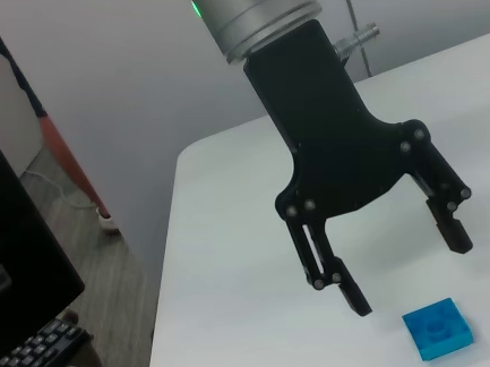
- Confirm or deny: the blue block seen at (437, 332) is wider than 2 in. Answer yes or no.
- no
